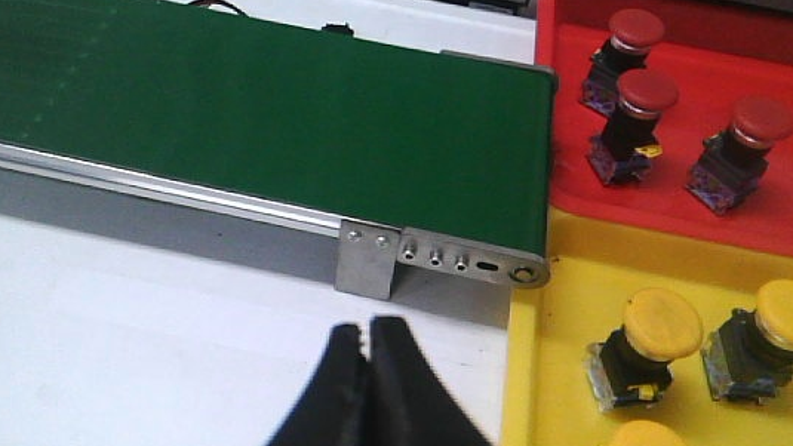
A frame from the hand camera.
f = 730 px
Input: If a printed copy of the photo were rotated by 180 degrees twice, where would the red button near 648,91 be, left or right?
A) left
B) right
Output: B)
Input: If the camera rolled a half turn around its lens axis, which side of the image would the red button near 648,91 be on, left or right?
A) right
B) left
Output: B)
